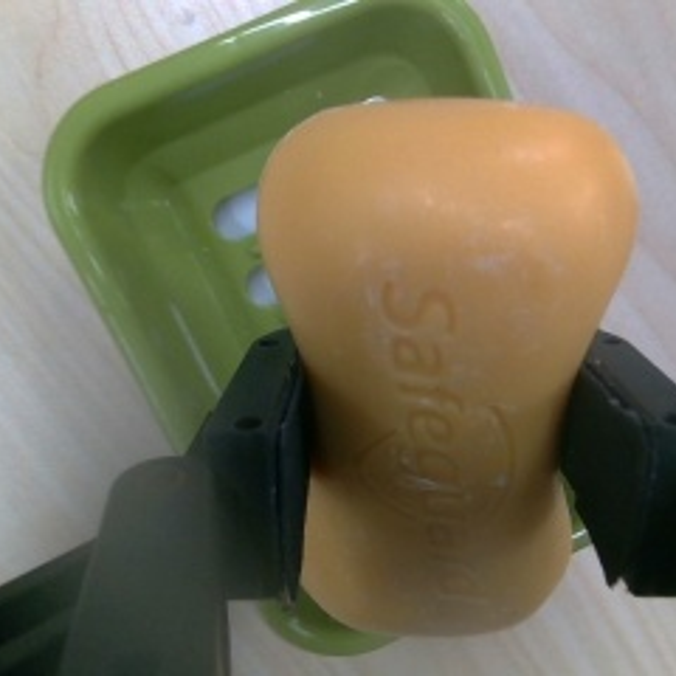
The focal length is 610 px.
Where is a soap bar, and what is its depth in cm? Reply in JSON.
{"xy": [446, 204], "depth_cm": 7.0}
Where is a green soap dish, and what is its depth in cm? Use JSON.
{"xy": [164, 139], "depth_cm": 13.0}
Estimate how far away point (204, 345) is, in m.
0.138
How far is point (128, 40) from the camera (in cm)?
14.3
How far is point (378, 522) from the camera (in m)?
0.088
